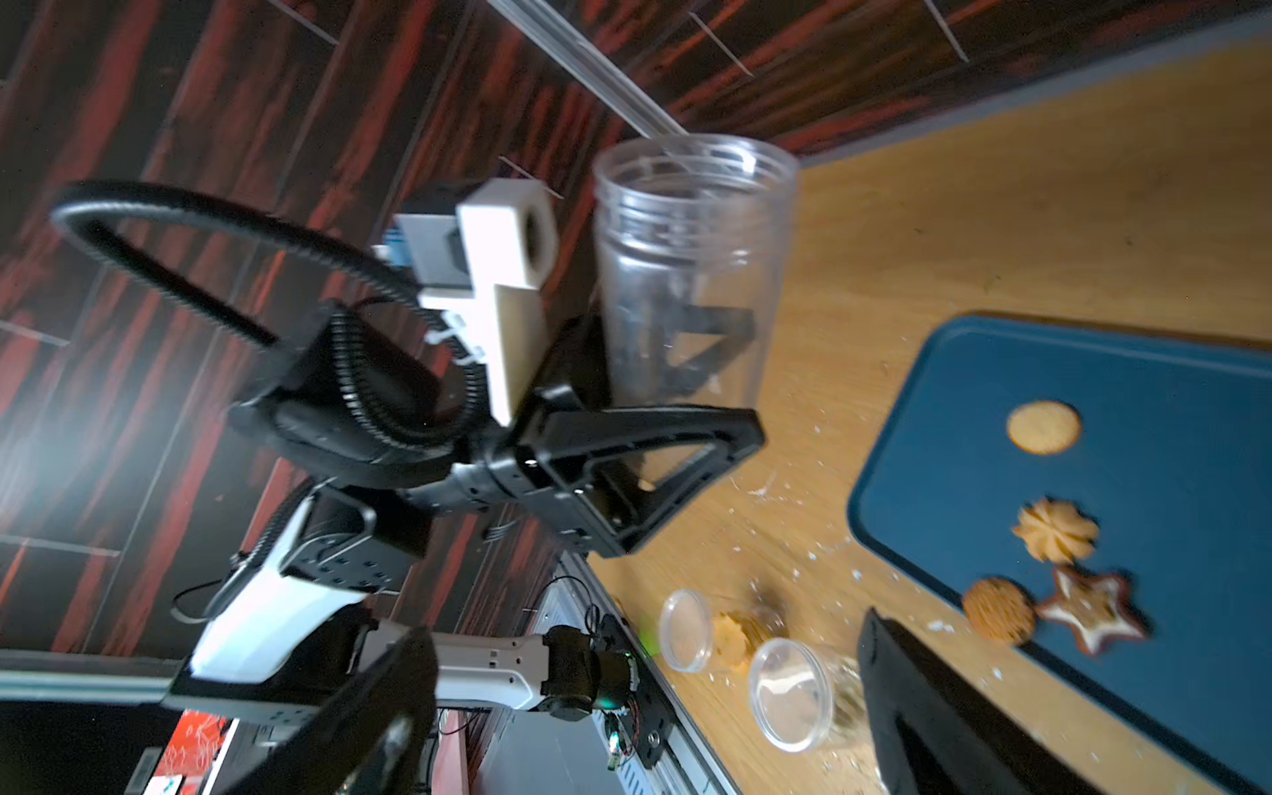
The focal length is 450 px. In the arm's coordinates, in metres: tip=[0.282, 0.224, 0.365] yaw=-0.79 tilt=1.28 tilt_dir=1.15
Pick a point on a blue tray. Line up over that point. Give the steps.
Blue tray: pixel (1163, 470)
Spot straight below the gripper: (1098, 719)
Offset right in the image ≈ 0.092 m
Offset up in the image ≈ 0.120 m
Image right, in the arm's axes = (cos(yaw), sin(yaw)) = (cos(-0.79), sin(-0.79)) = (0.704, -0.710)
Image up, in the arm's axes = (-sin(yaw), cos(yaw)) = (0.710, 0.704)
Move = offset right · image right + offset up · image up = 0.092 · (0.704, -0.710) + 0.120 · (0.710, 0.704) = (0.150, 0.019) m
Goal = tip + move = (0.282, 0.224) + (0.150, 0.019) = (0.432, 0.243) m
Length of the move = √(0.150² + 0.019²) = 0.151 m
Already lined up (within 0.02 m)? 0.151 ≥ 0.02, so no
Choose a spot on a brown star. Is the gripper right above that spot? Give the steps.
Brown star: pixel (1088, 603)
Spot straight below the gripper: (1098, 719)
Offset right in the image ≈ 0.026 m (measured parallel to the ground, though from here the point appears left of the landing spot)
Offset up in the image ≈ 0.055 m
Image right, in the arm's axes = (cos(yaw), sin(yaw)) = (cos(-0.79), sin(-0.79)) = (0.704, -0.710)
Image up, in the arm's axes = (-sin(yaw), cos(yaw)) = (0.710, 0.704)
Move = offset right · image right + offset up · image up = 0.026 · (0.704, -0.710) + 0.055 · (0.710, 0.704) = (0.057, 0.020) m
Goal = tip + move = (0.282, 0.224) + (0.057, 0.020) = (0.339, 0.244) m
Length of the move = √(0.057² + 0.020²) = 0.060 m
Lined up (within 0.02 m)? 0.060 ≥ 0.02, so no
